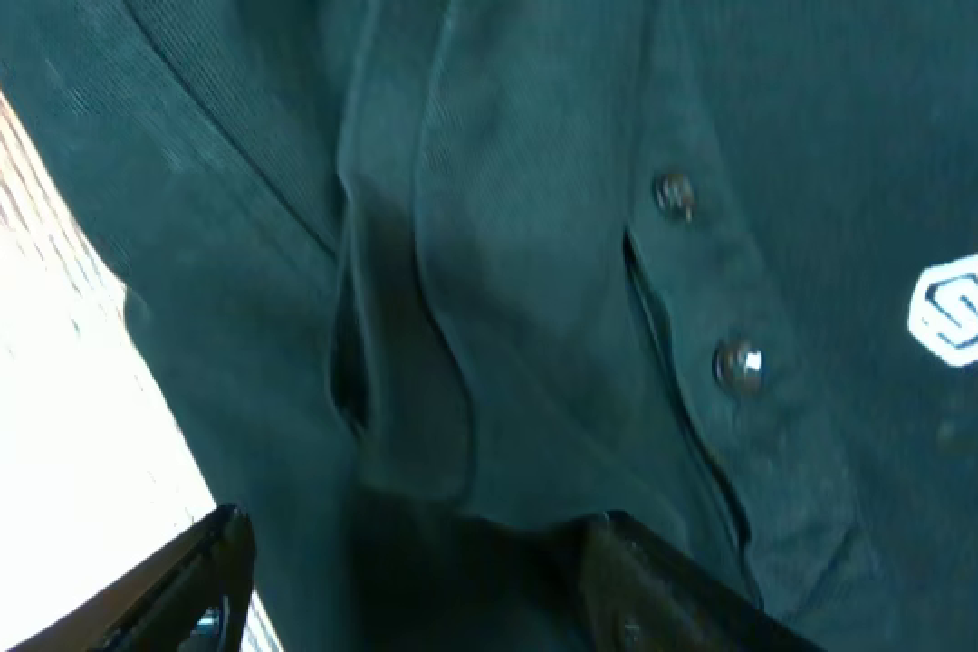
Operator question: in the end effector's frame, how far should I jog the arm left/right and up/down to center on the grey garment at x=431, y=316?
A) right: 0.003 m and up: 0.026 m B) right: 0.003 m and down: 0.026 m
A
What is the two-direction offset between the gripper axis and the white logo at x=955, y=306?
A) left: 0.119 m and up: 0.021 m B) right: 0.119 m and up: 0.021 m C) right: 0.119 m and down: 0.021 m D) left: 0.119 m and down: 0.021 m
B
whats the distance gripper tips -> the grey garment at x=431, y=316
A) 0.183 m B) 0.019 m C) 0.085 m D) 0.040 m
D
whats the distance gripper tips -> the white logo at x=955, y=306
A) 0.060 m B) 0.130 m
B
